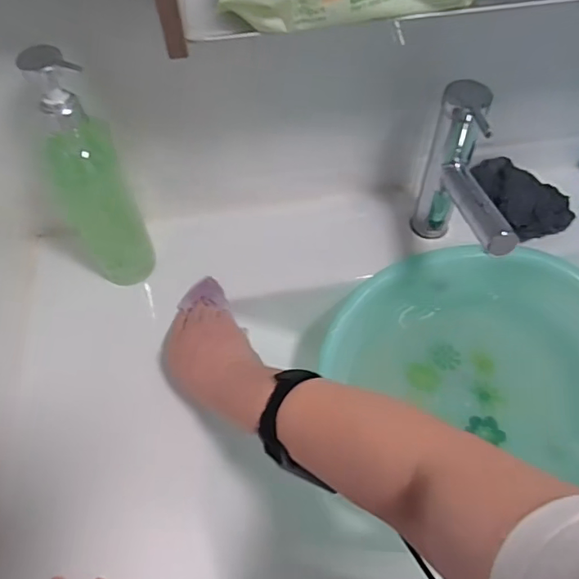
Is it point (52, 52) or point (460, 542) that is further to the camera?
point (52, 52)

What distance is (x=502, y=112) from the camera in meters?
0.657

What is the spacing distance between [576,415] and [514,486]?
40.4 centimetres

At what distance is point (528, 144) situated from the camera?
68.3cm

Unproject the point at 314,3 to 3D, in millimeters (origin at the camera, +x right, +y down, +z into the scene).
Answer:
(17, -193, 349)

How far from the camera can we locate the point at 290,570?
0.482 m

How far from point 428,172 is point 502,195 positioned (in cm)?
10.4

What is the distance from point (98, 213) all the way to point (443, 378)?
47.6 centimetres

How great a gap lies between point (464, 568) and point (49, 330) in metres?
0.544

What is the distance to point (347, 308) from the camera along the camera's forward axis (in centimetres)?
62.3

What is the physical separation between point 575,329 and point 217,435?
0.442 m

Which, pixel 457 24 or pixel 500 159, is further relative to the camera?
pixel 500 159

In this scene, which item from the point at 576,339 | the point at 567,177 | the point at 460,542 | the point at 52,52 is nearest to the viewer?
the point at 460,542

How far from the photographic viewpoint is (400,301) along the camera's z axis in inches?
26.49

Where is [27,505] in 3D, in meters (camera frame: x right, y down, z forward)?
(-0.253, 0.209, 0.500)

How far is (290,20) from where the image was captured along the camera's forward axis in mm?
356

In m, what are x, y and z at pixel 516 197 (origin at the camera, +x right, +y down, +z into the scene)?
(0.273, -0.111, 0.624)

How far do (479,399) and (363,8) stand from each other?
0.512 meters

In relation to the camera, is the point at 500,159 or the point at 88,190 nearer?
the point at 88,190

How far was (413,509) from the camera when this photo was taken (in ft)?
1.054

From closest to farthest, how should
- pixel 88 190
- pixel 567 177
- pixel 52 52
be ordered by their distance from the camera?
1. pixel 52 52
2. pixel 88 190
3. pixel 567 177

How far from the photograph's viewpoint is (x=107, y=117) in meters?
0.574

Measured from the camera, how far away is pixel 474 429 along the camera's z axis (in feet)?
2.166
